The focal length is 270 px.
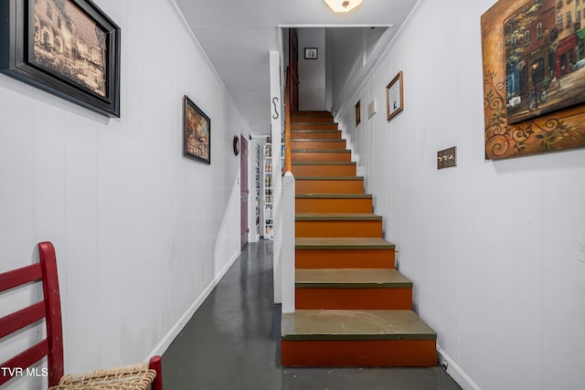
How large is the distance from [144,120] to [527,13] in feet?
6.09

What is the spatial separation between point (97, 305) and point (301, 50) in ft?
18.5

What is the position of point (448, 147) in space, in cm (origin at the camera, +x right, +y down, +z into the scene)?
(90, -28, 156)

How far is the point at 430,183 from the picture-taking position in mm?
1754

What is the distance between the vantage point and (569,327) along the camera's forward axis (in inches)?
36.4

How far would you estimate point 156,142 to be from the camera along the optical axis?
1.71 meters

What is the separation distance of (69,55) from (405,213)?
2.15 meters

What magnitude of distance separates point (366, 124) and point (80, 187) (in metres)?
2.71

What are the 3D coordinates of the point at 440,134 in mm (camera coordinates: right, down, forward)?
(903, -369, 1647)

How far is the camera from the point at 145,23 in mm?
1565

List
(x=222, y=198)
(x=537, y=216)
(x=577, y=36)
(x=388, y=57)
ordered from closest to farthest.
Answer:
1. (x=577, y=36)
2. (x=537, y=216)
3. (x=388, y=57)
4. (x=222, y=198)

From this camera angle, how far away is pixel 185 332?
6.75ft

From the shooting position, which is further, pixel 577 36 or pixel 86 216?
pixel 86 216

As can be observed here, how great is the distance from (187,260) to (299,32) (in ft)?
16.9

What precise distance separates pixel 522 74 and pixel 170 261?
2186 millimetres

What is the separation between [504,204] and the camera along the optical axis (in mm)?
1174

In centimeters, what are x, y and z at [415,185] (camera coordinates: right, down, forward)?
(90, -7, 196)

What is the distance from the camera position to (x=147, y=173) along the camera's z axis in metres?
1.60

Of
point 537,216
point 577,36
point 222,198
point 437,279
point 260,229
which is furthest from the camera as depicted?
point 260,229

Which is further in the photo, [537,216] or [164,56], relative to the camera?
[164,56]

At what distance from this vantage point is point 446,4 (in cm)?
157

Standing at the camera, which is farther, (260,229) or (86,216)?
(260,229)

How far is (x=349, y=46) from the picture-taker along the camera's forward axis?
3.85 meters
